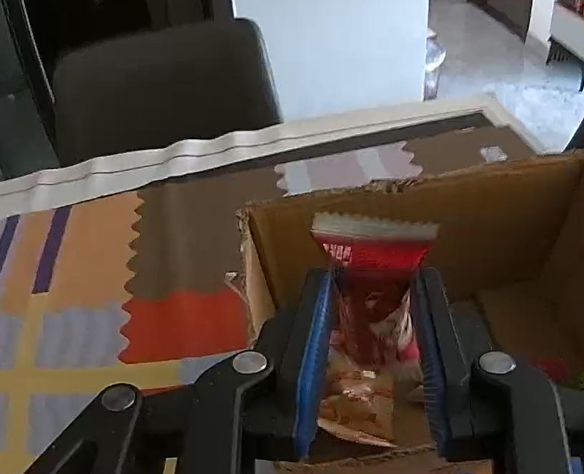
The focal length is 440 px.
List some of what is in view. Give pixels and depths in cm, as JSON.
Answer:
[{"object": "red sachet", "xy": [378, 277], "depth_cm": 12.3}]

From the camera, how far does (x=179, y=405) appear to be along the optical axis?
0.268 feet

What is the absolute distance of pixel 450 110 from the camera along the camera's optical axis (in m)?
0.561

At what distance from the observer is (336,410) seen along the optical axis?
0.898 ft

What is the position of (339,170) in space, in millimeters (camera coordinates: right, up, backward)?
(55, 77, -502)

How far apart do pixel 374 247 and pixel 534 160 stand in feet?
0.600

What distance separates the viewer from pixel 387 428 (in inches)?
10.90

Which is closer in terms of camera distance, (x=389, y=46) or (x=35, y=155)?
(x=389, y=46)

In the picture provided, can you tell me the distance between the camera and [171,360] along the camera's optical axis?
356 mm

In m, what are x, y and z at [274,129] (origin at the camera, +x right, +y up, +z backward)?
(-0.025, 0.142, -0.576)

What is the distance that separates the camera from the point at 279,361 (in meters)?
0.093

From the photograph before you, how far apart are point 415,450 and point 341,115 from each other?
0.500 metres

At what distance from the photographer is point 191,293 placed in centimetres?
40.3

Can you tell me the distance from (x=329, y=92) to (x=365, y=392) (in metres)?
1.247

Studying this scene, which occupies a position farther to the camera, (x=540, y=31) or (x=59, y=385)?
(x=540, y=31)

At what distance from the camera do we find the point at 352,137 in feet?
1.778

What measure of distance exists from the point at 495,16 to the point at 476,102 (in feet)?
9.306

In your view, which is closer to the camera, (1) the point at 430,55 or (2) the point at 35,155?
(2) the point at 35,155
